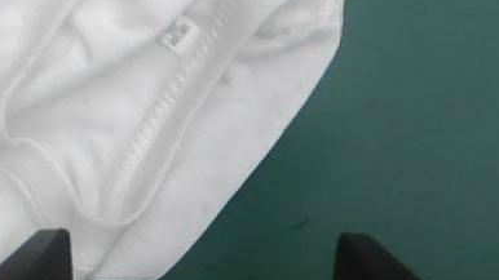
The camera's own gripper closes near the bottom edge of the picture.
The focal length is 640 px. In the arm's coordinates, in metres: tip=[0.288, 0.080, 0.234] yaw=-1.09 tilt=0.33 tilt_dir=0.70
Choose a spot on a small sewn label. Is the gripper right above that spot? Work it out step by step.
Small sewn label: pixel (180, 35)
Spot straight below the gripper: (224, 173)
Error right in the image ~ -0.020 m
Error up in the image ~ 0.058 m
Image right, in the arm's axes = (cos(yaw), sin(yaw)) = (cos(-1.09), sin(-1.09)) = (0.462, -0.887)
Image up, in the arm's axes = (-sin(yaw), cos(yaw)) = (0.887, 0.462)
Move = error right * image right + error up * image up = -0.020 * (0.462, -0.887) + 0.058 * (0.887, 0.462) = (0.042, 0.045) m
Target = tip + move = (0.288, 0.080) + (0.042, 0.045) = (0.330, 0.125) m
Length of the move = sqrt(0.042**2 + 0.045**2) = 0.062 m
Lined up (within 0.02 m)? 0.062 >= 0.02, so no
